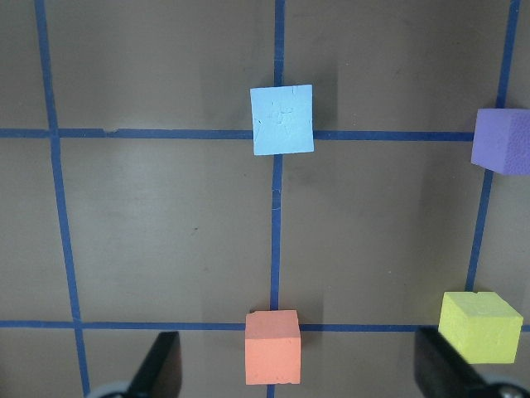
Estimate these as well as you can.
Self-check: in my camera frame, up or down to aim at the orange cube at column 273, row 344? Down
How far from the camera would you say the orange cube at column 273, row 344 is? 41.7cm
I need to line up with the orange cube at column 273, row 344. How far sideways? 0.5cm to the left
